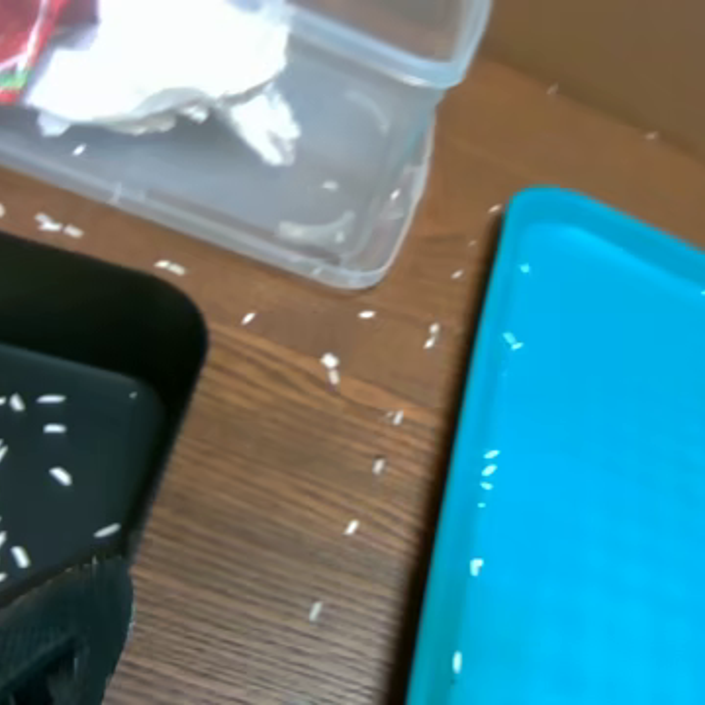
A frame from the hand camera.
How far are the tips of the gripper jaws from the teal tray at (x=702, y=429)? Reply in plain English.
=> Distance is 25cm.
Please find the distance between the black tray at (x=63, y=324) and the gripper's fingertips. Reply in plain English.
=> It's 16cm.
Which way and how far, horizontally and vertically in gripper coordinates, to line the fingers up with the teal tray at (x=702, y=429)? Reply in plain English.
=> Shift 13cm right and 10cm down.
